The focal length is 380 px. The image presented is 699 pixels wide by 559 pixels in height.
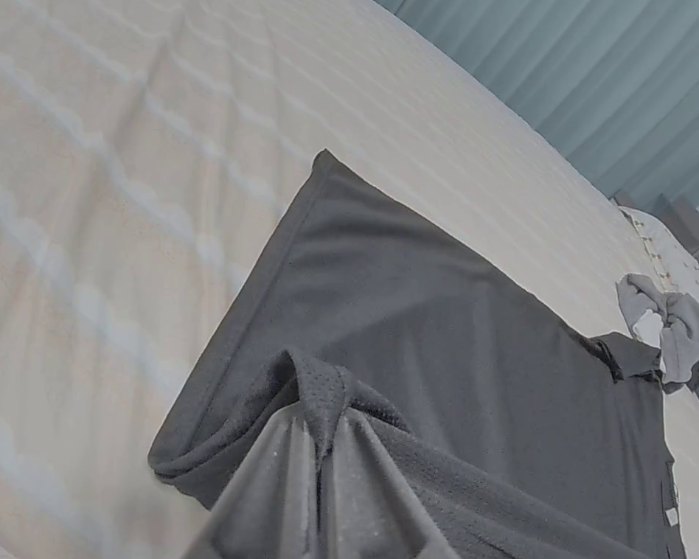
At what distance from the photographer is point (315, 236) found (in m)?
0.266

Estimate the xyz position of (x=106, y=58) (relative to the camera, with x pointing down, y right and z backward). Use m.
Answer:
(-0.179, -0.202, -0.246)

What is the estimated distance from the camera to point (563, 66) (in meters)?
1.340

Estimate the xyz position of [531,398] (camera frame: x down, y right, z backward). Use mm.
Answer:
(102, 152, -305)

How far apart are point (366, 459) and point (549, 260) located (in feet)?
1.762

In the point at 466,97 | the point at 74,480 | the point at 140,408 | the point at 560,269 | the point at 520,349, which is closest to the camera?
the point at 74,480

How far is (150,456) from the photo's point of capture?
148mm

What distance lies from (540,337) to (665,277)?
42.86 inches

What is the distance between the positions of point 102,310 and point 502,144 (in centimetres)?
81.4

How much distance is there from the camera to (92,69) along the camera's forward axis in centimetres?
23.1

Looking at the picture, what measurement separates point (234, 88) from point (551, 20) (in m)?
1.563

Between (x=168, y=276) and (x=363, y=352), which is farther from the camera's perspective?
(x=363, y=352)

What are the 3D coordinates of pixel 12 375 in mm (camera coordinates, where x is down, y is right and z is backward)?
(46, -141, -127)

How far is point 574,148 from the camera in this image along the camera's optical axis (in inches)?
61.29

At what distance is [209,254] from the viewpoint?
0.219m

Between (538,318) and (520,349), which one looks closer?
(520,349)

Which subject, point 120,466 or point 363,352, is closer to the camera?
point 120,466

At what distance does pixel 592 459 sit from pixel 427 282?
22.8cm

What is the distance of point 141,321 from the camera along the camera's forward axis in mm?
175

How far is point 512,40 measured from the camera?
133.2cm

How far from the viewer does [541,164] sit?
90.7 cm

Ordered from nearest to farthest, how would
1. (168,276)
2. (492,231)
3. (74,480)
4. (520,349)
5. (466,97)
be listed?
(74,480), (168,276), (520,349), (492,231), (466,97)

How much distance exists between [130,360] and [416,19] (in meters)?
1.692
